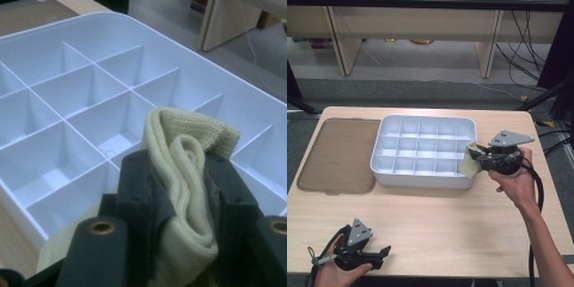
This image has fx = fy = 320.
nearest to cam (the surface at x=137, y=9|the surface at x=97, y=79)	The surface at x=97, y=79
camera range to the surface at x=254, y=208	2.9 in
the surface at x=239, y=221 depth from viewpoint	2.9 in
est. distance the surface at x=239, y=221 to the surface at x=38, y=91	11.1 in
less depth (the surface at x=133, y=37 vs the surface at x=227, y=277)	The surface at x=227, y=277
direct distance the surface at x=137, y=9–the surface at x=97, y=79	84.0 in
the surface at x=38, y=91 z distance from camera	12.4 in
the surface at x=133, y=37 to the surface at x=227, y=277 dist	14.0 in
